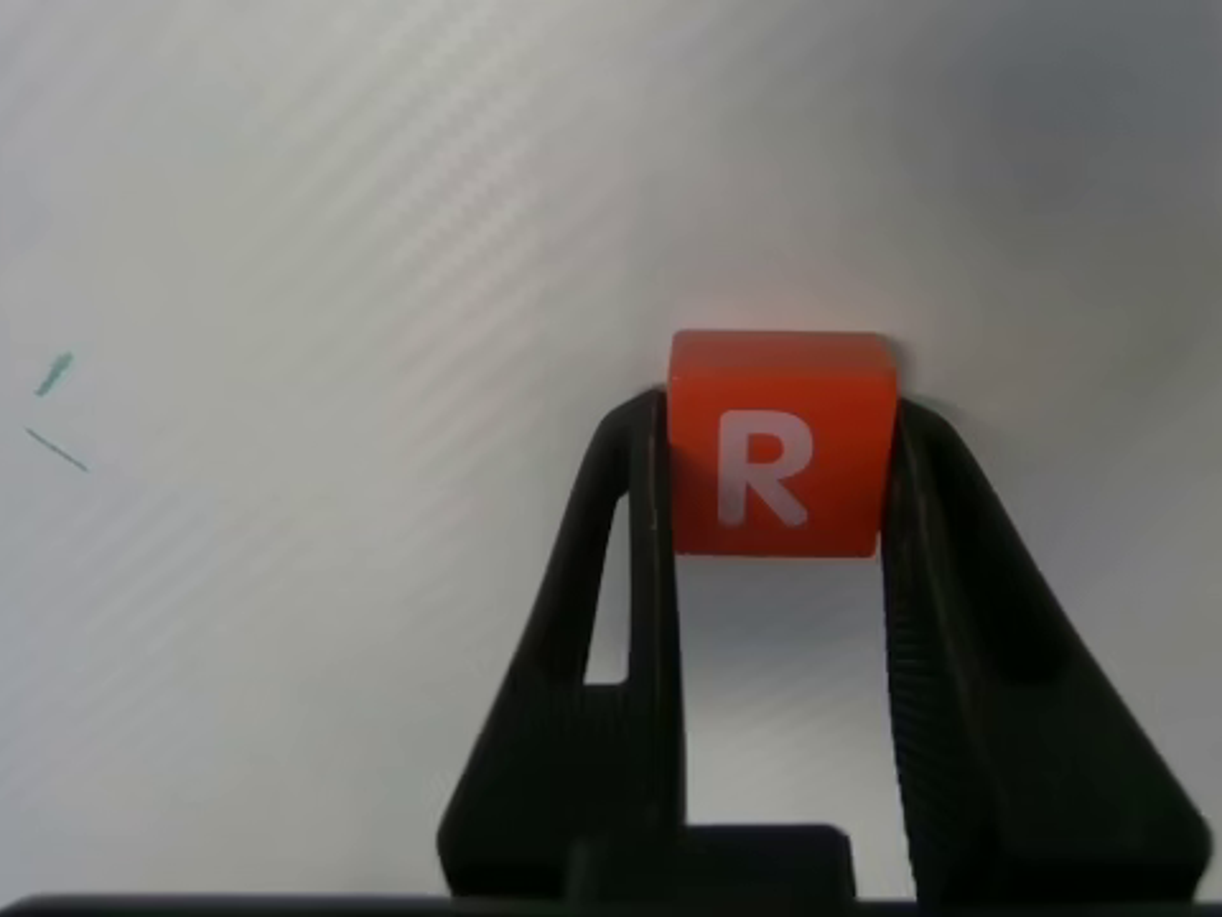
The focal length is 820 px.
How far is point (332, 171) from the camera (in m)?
0.11
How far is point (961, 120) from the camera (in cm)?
10.1
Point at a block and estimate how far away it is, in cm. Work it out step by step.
Position in the image: (782, 396)
Endpoints: (782, 332), (782, 556)
Apparent size = 556 - 332 = 224 px
Actual size: about 3.1 cm
Distance from the camera = focal length * actual size / apparent size = 820 * 3.1 / 224 = 11.3 cm
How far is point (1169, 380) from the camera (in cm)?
11.7
